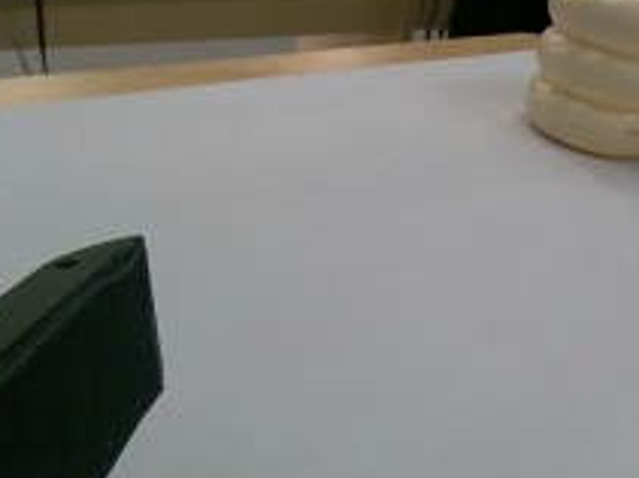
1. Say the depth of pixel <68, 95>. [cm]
44.6 cm
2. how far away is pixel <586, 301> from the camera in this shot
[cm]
26.8 cm
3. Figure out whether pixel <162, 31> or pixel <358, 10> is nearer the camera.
Pixel <162, 31>
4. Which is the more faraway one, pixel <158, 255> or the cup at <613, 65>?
The cup at <613, 65>
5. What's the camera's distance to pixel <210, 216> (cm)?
30.0 cm
